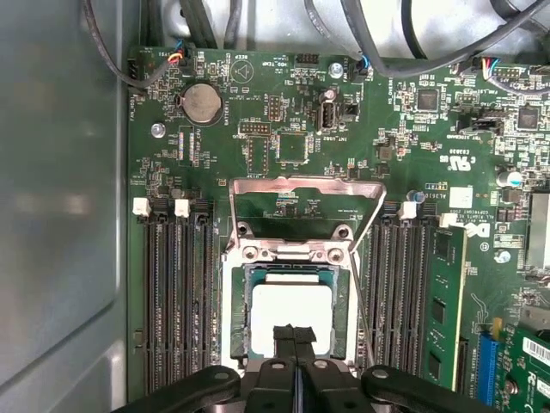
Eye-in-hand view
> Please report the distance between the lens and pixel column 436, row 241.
Roughly 7.2 inches.
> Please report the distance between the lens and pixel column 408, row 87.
Roughly 7.5 inches.
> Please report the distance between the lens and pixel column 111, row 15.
Roughly 6.5 inches.
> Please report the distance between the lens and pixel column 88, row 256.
Roughly 6.1 inches.
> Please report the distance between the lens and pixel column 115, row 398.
Roughly 7.5 inches.
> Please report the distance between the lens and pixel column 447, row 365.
Roughly 6.7 inches.
